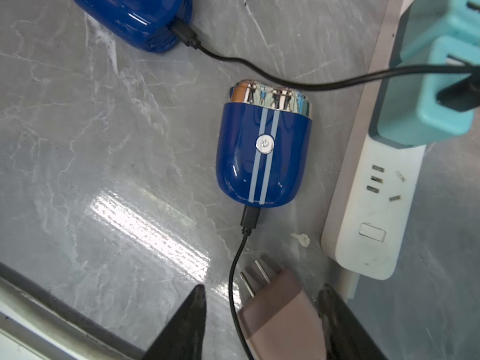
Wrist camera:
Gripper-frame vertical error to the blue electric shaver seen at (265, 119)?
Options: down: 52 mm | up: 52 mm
up: 52 mm
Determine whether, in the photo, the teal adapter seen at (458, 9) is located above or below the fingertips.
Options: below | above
above
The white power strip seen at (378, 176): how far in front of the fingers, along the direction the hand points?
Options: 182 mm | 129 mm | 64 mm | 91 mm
64 mm
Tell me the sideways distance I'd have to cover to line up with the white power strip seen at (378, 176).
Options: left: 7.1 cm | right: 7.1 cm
right: 7.1 cm
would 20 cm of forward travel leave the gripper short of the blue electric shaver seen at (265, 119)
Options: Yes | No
No
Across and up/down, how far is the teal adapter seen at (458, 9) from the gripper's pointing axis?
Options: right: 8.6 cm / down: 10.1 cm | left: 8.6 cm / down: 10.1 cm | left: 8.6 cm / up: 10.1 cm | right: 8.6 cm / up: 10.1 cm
right: 8.6 cm / up: 10.1 cm
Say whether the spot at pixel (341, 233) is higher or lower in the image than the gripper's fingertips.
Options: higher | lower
higher
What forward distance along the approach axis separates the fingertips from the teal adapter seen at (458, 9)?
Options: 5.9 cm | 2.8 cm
5.9 cm
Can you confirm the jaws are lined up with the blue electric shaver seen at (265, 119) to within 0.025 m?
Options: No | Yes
No
